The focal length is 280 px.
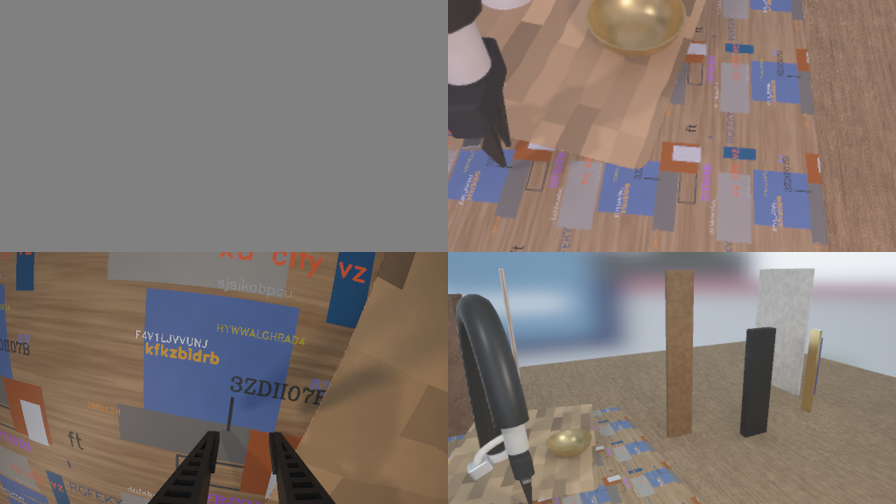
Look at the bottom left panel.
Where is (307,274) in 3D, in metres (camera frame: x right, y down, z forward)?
(0.034, -0.043, 0.107)

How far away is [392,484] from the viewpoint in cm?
13.7

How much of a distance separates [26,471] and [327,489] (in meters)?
0.226

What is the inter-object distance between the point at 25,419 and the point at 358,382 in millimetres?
206

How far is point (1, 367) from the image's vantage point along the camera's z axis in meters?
0.150

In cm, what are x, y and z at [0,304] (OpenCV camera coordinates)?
(-14.0, -4.5, 13.4)

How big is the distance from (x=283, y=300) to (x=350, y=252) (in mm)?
35

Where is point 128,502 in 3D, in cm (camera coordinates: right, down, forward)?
(-6.6, 8.4, 17.2)

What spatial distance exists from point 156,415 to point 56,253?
0.329 ft

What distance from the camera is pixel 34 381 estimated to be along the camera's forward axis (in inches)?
5.85

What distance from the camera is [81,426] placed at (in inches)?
6.06

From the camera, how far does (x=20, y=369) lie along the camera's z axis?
14.7cm

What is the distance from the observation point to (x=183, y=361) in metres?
0.129

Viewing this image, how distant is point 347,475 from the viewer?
138 mm

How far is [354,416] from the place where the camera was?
0.125 m

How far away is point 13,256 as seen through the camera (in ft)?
0.398
